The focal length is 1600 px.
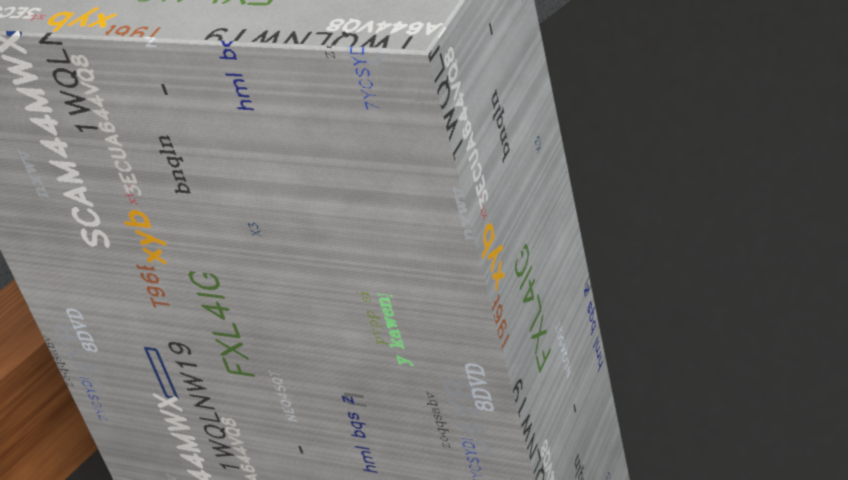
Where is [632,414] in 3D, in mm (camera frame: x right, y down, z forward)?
(72, 60, 549)

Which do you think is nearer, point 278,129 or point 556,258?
point 278,129

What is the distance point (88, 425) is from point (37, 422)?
0.070m

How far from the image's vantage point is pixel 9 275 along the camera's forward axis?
1933 millimetres

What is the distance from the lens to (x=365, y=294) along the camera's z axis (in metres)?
0.411

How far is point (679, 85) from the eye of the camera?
2.279 feet

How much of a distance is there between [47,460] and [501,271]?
9.68 inches

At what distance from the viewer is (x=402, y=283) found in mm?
402

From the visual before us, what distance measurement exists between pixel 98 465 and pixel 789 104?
315 mm

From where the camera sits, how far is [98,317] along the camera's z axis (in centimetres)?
46.5

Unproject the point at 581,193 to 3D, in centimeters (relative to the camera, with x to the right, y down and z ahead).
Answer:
(6.4, -1.9, 65.1)

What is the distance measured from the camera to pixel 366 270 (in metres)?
0.405

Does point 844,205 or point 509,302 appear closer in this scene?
point 509,302

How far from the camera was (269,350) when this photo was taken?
0.443 m

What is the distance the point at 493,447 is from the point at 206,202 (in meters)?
0.101

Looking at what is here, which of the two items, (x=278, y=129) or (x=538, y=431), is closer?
(x=278, y=129)

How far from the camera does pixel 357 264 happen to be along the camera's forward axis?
40.4cm

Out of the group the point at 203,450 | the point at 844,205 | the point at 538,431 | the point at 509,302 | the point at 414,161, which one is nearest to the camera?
the point at 414,161

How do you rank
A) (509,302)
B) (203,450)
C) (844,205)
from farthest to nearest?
(844,205)
(203,450)
(509,302)

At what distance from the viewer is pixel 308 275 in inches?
16.33

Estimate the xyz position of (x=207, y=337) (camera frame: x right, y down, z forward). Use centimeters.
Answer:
(-6.1, 2.7, 45.0)

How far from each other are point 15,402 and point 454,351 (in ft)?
0.692

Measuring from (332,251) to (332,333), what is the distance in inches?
1.22
